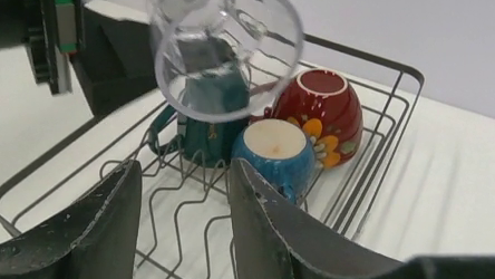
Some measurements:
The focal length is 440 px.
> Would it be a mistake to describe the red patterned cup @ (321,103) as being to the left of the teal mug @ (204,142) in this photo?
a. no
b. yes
b. yes
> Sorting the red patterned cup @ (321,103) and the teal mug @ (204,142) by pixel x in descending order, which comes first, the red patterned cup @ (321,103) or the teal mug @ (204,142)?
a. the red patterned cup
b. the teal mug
a. the red patterned cup
